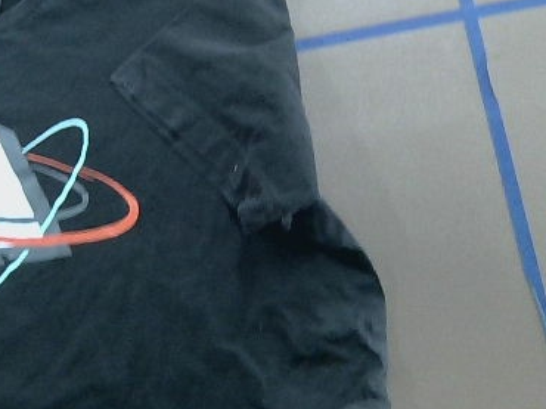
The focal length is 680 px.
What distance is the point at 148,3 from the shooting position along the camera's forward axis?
21.25 inches

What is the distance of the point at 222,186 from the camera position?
48.8 centimetres

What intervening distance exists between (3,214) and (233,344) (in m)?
0.20

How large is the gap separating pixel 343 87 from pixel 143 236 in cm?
18.1

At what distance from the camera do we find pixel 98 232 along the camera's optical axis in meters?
0.48

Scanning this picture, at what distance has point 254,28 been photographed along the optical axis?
1.672ft

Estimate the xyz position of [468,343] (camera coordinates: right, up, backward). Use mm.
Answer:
(123, -88, -441)

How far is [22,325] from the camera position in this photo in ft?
1.52

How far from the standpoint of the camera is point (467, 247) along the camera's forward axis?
46.0 centimetres

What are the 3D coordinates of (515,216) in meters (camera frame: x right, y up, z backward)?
(0.159, -0.008, -0.462)

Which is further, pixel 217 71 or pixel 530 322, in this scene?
pixel 217 71

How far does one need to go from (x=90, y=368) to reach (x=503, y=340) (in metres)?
0.27

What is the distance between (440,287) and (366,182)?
3.39 inches

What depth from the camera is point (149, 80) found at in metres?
0.52

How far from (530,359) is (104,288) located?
281mm

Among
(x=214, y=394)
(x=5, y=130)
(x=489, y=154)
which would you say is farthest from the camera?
(x=5, y=130)

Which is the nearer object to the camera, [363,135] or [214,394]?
[214,394]

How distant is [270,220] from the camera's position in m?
0.47

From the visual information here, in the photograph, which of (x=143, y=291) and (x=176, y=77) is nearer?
(x=143, y=291)

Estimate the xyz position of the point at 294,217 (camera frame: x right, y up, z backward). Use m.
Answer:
(0.014, -0.009, -0.468)

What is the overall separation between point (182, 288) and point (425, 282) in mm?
162

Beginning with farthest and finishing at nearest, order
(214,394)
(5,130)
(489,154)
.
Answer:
1. (5,130)
2. (489,154)
3. (214,394)

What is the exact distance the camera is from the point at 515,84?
0.49m
